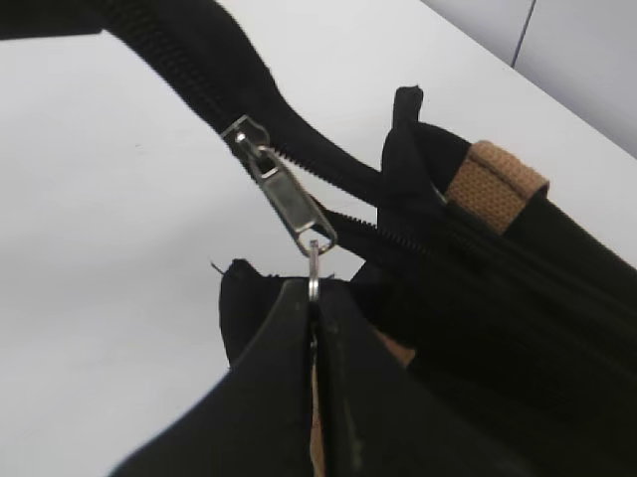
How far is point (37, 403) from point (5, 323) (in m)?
0.064

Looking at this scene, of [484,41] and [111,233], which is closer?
[111,233]

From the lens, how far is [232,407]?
0.069 metres

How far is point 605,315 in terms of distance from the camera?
0.417ft

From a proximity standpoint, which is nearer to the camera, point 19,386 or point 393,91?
point 19,386

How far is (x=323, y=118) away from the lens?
404mm

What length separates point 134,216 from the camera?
365mm

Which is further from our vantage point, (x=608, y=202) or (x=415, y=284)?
(x=608, y=202)

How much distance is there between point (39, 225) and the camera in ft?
1.203

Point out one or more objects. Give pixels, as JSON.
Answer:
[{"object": "zipper", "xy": [188, 59]}]

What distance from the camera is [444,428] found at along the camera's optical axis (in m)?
0.064

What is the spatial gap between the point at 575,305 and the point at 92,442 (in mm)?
272

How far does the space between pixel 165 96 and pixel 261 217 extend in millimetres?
158

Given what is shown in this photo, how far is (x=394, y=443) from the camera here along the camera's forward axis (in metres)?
0.060

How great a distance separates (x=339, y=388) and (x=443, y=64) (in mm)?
402

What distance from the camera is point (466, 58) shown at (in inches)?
16.95

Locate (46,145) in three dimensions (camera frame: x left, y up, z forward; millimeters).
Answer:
(228, 62, 409)

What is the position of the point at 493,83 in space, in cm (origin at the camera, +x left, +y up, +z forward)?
(-14.5, 11.5, 41.2)
